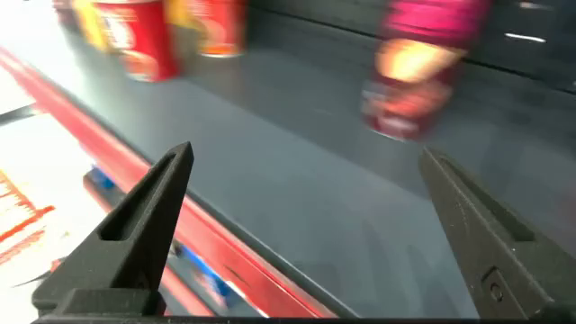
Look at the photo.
Under 40 cm from the camera, the point at (343, 278)? Yes or no?
Yes
So is the grey shelf seen at (298, 188) further from the camera than 20 cm, would you say? Yes or no?
Yes
Has the point at (355, 183) got more than 10 cm of space between it and the camera? Yes or no?
Yes
From where this photo was taken, how far away is the dark back panel seen at (306, 18)? (Unit: centimeters) Just the number.
46.1
Tell me how far into the scene the point at (68, 122) sits, measured from the camera. (Unit: centimeters) Just the number.
41.8
Estimate how far from the lens the point at (327, 41) is. (Unit: centimeters) Just the number.
46.0
what is distance of the point at (374, 106) to the camera
(Unit: centimeters) Just the number.
34.3
Could you estimate how far the point at (518, 58) is from the camera? (Unit: centimeters) Just the number.
33.1
